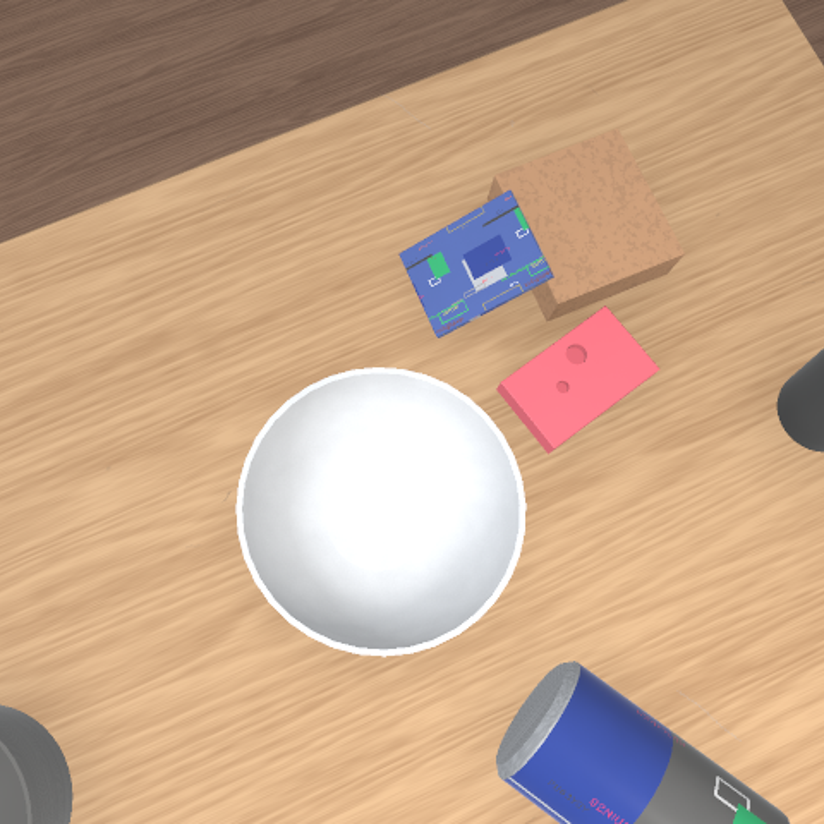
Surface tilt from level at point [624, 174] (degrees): 0
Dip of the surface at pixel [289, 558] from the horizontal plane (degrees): 47
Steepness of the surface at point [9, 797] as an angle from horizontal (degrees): 0
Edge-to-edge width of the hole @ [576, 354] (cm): 1
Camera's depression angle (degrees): 76
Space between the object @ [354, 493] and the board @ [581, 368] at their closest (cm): 4
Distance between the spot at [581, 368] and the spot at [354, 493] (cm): 14
